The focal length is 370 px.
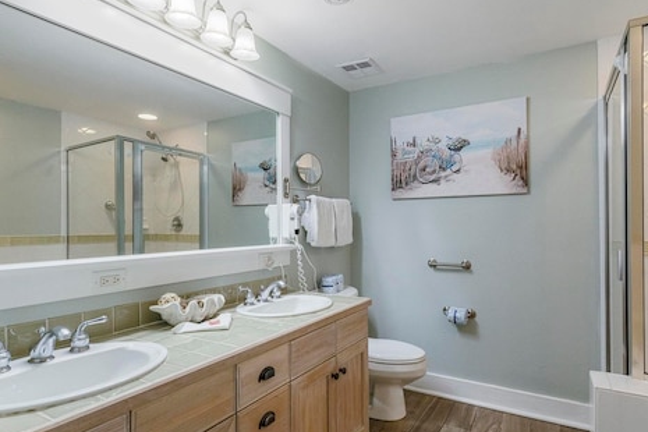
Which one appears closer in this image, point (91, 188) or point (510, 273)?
point (91, 188)

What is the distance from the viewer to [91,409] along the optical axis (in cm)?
84

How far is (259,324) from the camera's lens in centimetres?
157

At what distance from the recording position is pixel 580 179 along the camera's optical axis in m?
2.29

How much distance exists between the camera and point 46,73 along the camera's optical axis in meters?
1.31

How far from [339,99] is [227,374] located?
2.30 meters

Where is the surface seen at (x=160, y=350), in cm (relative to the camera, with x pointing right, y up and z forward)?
(-52, -42, 118)

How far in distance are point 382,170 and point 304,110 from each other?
793mm

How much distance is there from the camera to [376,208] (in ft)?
9.72

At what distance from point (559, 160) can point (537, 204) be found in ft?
0.97

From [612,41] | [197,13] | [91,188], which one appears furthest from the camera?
[612,41]

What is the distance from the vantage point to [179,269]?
1.63 m

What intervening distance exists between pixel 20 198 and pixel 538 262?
8.76ft

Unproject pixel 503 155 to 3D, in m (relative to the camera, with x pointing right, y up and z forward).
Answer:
(1.19, 0.40, 2.48)

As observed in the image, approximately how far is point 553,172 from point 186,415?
94.7 inches

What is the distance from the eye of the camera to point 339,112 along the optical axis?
2952mm

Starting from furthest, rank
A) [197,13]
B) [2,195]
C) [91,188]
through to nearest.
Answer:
[197,13] > [91,188] > [2,195]

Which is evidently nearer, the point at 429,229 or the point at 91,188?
the point at 91,188

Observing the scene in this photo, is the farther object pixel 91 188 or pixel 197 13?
pixel 197 13

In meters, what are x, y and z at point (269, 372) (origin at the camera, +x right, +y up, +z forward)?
(-0.20, -0.58, 1.38)

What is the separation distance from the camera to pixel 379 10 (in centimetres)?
192

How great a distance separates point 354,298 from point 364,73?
160 cm

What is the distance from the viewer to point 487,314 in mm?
2546
